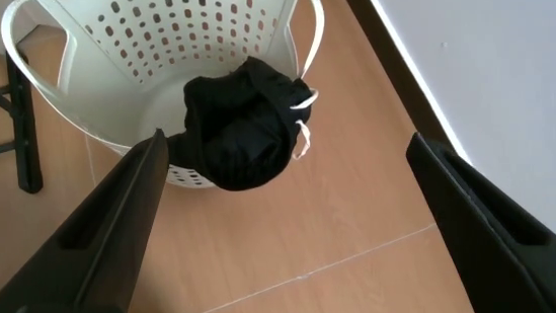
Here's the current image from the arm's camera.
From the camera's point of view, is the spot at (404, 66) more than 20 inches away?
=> Yes.
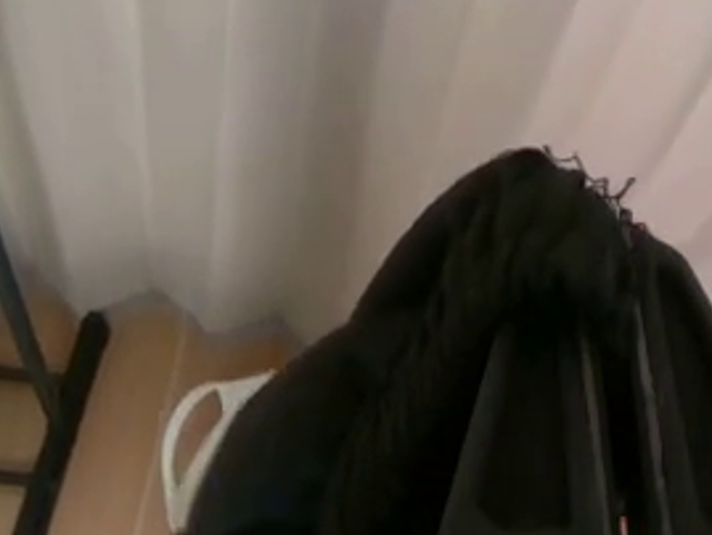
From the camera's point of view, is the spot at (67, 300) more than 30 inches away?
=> Yes.
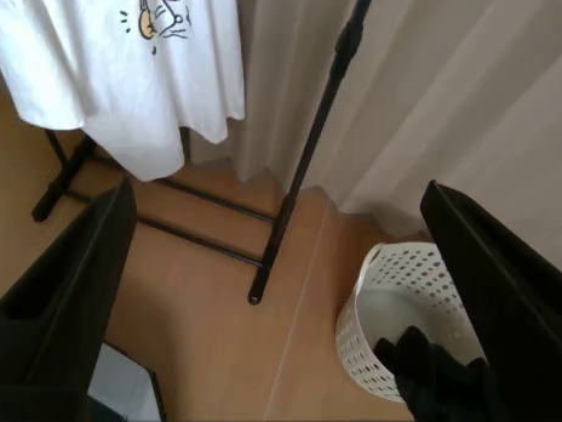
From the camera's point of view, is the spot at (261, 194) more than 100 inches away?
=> No.
